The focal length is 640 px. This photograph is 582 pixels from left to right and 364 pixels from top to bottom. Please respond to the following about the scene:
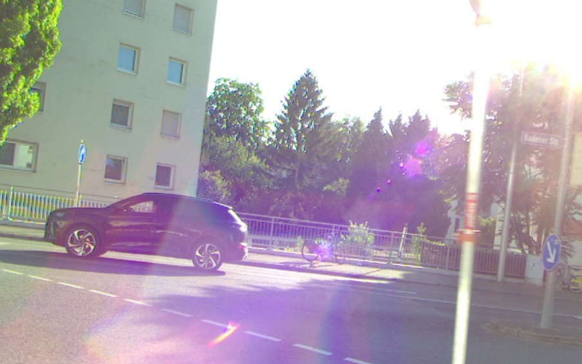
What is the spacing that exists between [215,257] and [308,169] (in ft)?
170

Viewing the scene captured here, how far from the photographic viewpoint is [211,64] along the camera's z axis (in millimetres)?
36498

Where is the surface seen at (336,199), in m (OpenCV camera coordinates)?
(5.17, 1.95, 71.38)

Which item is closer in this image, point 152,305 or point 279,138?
point 152,305

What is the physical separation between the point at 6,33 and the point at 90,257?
10026mm

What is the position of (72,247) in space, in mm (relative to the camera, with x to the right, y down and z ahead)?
(-4698, 1386, 14254)

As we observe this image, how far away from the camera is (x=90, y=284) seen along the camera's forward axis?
1005cm

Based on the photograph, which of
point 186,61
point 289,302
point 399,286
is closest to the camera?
point 289,302

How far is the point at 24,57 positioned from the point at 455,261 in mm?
16717

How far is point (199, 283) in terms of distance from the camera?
12.1 meters

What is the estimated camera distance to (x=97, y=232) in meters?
14.6

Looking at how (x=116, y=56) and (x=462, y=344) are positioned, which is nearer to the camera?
(x=462, y=344)

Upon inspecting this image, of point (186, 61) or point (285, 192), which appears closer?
point (186, 61)

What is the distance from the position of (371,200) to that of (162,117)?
46007 millimetres

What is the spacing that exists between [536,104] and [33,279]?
63.6ft

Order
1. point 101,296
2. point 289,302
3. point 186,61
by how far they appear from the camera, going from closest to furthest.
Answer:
point 101,296 < point 289,302 < point 186,61

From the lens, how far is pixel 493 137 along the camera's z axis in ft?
8.40

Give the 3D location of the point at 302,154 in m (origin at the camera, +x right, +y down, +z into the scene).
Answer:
(1.36, -2.92, 71.50)

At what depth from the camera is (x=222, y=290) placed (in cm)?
1118

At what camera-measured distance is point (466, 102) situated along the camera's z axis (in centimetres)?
2585

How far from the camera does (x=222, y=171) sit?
75.3 metres

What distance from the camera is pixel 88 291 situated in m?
9.31

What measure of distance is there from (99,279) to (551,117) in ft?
60.4
